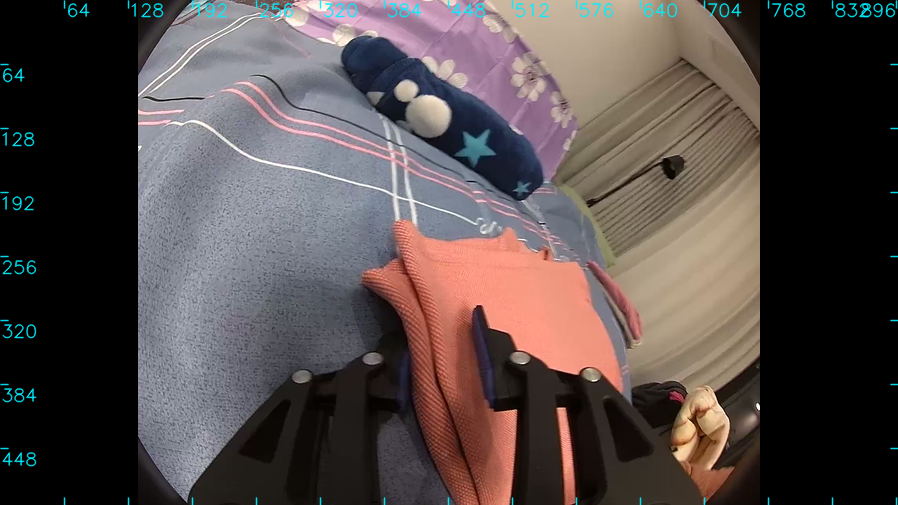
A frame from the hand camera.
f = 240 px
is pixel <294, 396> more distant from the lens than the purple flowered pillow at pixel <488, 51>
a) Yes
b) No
b)
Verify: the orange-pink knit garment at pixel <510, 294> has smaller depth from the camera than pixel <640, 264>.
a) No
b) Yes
b)
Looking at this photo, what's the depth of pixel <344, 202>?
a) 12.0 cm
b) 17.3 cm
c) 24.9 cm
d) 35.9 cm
a)
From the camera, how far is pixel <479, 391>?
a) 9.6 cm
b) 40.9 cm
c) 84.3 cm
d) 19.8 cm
a)
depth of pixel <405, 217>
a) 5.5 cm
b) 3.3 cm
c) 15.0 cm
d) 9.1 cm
c)
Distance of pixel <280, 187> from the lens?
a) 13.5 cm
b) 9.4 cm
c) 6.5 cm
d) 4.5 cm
b)
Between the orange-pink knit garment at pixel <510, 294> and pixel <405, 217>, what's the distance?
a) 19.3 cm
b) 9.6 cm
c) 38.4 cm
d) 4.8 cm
b)
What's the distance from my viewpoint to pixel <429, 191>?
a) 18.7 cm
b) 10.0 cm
a)
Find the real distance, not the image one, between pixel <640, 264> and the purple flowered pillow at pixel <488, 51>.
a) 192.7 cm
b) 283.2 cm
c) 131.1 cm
c)
